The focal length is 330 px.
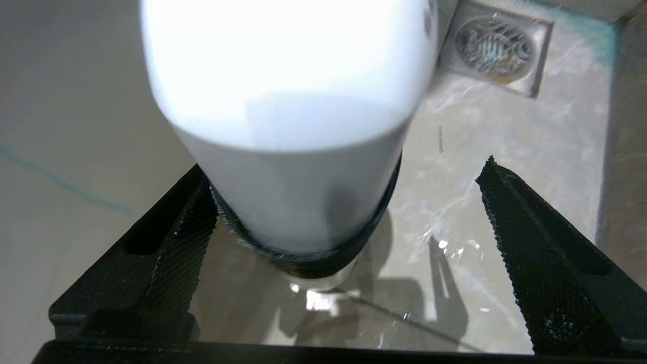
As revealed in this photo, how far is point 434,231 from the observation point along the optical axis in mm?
253

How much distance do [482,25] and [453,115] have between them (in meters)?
0.116

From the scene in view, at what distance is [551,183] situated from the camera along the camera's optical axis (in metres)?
0.260

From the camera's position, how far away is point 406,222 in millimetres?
257

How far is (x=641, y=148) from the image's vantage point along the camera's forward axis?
241 millimetres

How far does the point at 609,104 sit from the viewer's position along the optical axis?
0.292m

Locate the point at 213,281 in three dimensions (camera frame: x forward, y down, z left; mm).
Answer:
(245, 74, 84)

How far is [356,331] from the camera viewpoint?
230mm

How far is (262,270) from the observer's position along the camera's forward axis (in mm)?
247

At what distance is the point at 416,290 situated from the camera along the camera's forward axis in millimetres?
236

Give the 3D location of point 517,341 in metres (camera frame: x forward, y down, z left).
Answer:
(0.221, 0.109, -0.133)

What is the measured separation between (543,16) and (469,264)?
11.02 inches

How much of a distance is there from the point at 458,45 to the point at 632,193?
192mm

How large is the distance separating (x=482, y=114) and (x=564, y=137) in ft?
0.235

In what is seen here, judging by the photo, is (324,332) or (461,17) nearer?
(324,332)

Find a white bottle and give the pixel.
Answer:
(288, 131)

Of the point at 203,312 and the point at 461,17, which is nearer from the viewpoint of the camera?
the point at 203,312
